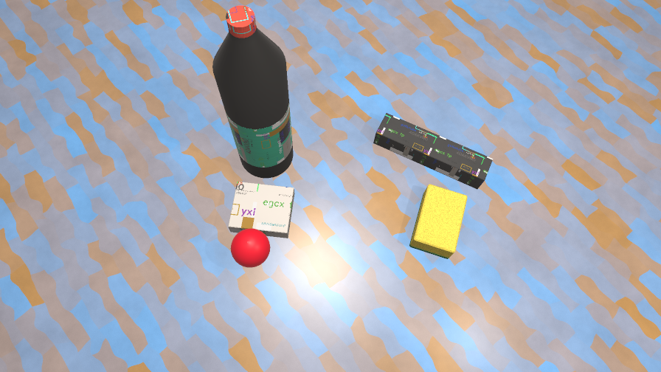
The depth of the bottle seen at (254, 95) is 54.0 cm.
The depth of the point at (405, 152) is 76.1 cm.
The distance from the box seen at (432, 150) to the ball seen at (250, 247) is 32.5 cm.
Seen from the camera, the point at (471, 151) lies at a depth of 74.2 cm.
distance from the point at (405, 152) to the point at (471, 151) is roughly 10.4 cm
